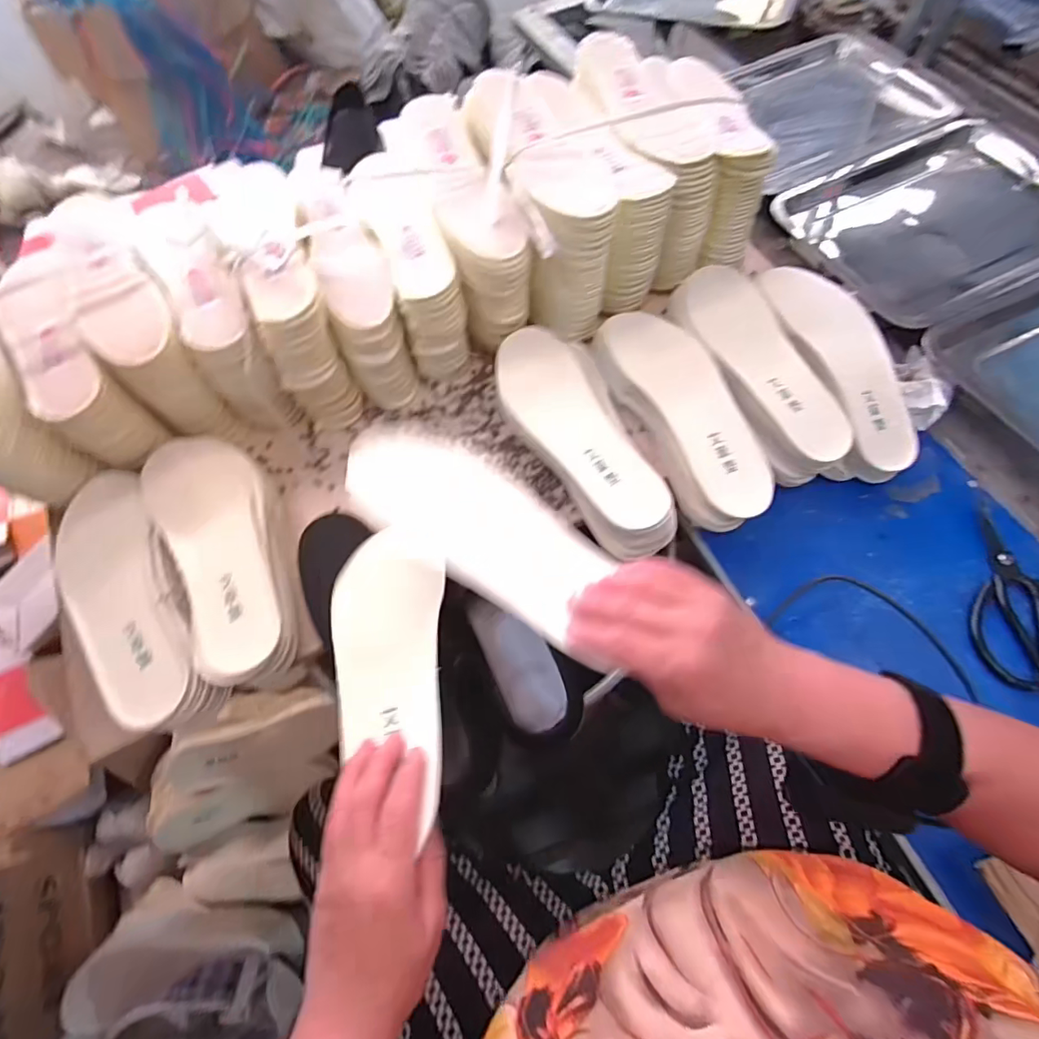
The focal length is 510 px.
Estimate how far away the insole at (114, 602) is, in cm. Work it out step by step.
Edge pixels: (83, 488), (159, 730)
Real size ≈ 21.7 cm
Size in pixels = √((159 - 83)² + (730 - 488)²) = 254 px
Distance from the camera = focal length × real size / size in pixels = 510 × 21.7 / 254 = 43.6 cm
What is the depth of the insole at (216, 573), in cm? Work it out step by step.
Edge pixels: (190, 438), (264, 674)
Real size ≈ 21.9 cm
Size in pixels = √((264 - 190)² + (674 - 438)²) = 247 px
Distance from the camera = focal length × real size / size in pixels = 510 × 21.9 / 247 = 45.2 cm
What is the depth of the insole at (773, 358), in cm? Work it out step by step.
Edge pixels: (695, 274), (833, 465)
Real size ≈ 24.3 cm
Size in pixels = √((833 - 695)² + (465 - 274)²) = 236 px
Distance from the camera = focal length × real size / size in pixels = 510 × 24.3 / 236 = 52.5 cm
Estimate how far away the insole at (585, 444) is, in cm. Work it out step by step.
Edge pixels: (527, 327), (667, 536)
Real size ≈ 24.4 cm
Size in pixels = √((667 - 527)² + (536 - 327)²) = 252 px
Distance from the camera = focal length × real size / size in pixels = 510 × 24.4 / 252 = 49.4 cm
